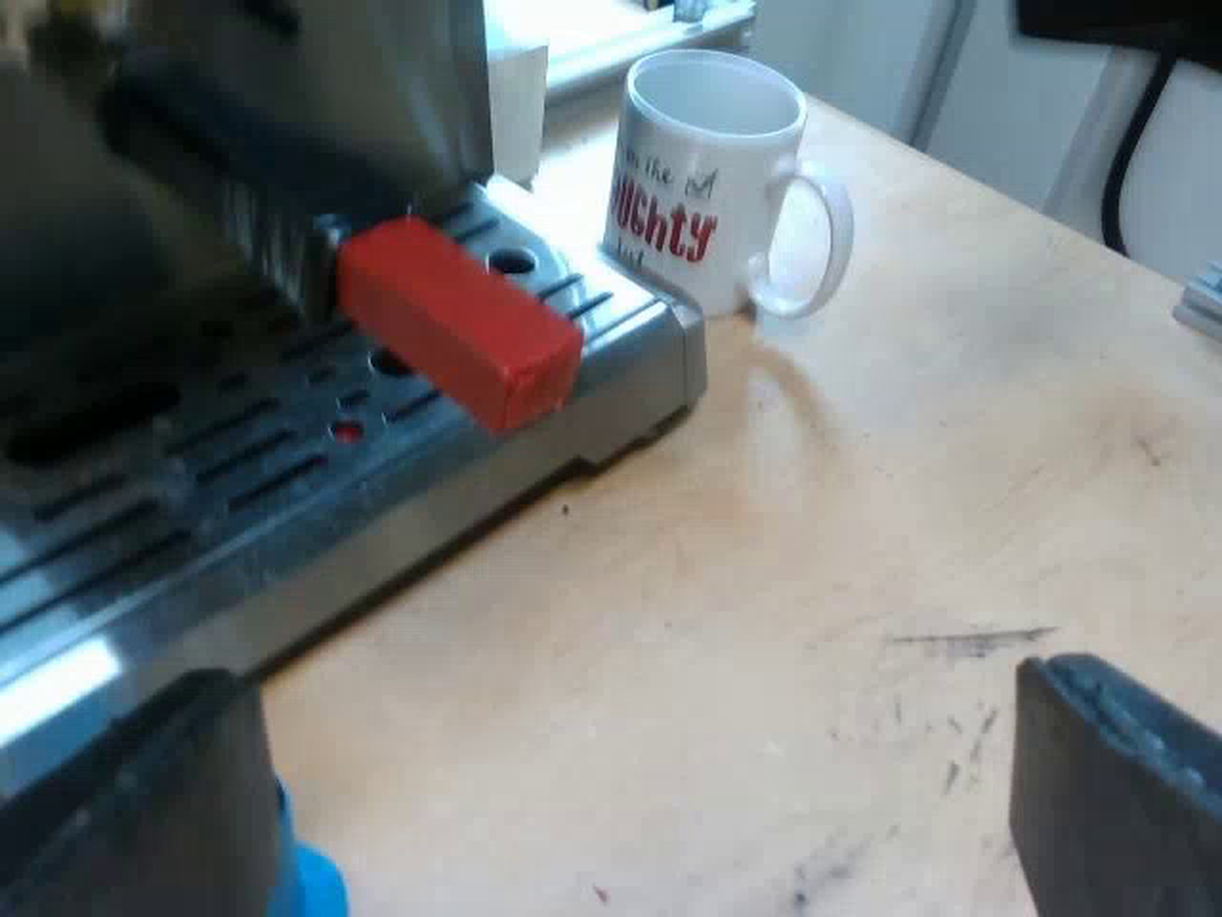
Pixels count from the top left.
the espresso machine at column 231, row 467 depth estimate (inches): 14.2
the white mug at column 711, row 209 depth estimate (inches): 19.9
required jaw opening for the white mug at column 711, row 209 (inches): 4.1
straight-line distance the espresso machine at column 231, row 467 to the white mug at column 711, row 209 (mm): 244
